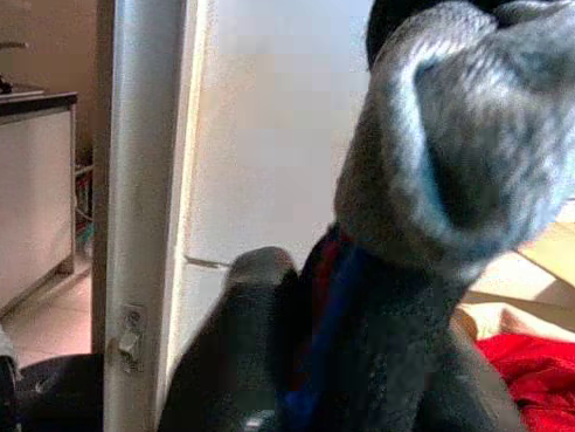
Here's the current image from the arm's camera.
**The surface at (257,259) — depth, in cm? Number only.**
9

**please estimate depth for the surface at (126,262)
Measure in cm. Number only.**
34

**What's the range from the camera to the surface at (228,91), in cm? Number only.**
30

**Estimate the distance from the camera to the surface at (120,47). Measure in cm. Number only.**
29

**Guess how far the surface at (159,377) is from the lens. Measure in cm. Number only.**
37

